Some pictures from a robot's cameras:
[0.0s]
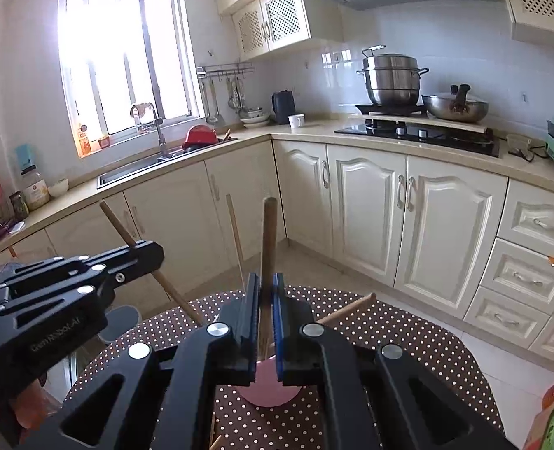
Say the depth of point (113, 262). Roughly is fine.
Roughly 12 cm
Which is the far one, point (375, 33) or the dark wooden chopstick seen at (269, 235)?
Point (375, 33)
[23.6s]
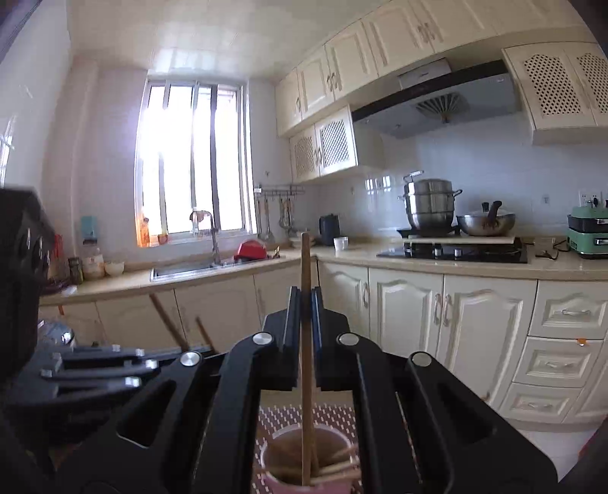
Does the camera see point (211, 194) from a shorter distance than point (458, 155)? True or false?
False
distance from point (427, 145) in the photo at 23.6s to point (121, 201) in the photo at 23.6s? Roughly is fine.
Roughly 205 cm
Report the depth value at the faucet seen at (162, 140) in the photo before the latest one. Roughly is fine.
Roughly 140 cm
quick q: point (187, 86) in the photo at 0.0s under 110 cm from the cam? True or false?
False
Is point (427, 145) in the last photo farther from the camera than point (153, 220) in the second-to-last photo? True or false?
True
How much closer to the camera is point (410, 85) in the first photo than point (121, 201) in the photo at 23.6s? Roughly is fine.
28 cm
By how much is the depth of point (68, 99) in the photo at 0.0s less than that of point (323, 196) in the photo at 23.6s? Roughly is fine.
116 cm
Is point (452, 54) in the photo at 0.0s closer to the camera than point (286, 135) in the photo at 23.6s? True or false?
True
